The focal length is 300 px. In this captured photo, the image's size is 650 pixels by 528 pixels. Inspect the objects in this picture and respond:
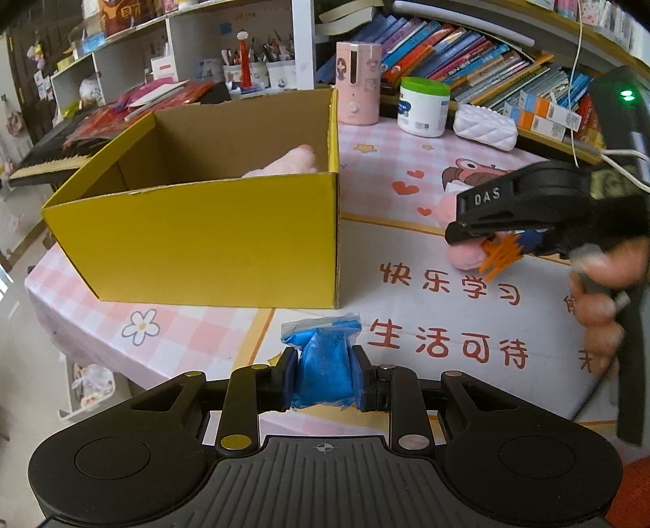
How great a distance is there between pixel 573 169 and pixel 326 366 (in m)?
0.155

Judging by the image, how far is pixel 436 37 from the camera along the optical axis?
1.510ft

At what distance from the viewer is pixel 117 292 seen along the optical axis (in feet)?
0.763

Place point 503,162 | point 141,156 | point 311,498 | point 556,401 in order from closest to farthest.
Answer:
point 311,498, point 556,401, point 141,156, point 503,162

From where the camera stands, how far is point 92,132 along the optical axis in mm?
494

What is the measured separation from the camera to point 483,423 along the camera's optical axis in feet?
0.205

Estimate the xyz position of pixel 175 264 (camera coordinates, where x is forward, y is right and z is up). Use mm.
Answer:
(202, -110, 11)

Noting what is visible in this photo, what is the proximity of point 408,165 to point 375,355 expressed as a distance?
0.995ft

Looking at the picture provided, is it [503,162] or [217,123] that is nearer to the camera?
[217,123]

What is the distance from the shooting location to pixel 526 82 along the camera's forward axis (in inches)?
17.82

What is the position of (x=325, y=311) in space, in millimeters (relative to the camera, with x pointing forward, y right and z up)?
(238, -1, -25)

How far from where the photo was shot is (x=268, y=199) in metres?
0.162

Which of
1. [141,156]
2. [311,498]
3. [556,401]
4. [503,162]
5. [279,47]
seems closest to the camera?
[311,498]

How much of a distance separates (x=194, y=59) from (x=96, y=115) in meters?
0.340

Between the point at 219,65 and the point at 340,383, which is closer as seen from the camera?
the point at 340,383

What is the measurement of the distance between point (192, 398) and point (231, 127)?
1.109 ft

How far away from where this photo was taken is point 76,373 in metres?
0.859

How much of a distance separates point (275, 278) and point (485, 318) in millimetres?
175

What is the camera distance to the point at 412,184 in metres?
0.368

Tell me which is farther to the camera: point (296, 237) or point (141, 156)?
point (141, 156)

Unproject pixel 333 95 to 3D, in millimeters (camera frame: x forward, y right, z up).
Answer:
(276, 7, 194)

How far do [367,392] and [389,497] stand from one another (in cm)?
5.4

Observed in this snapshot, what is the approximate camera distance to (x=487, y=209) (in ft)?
0.490
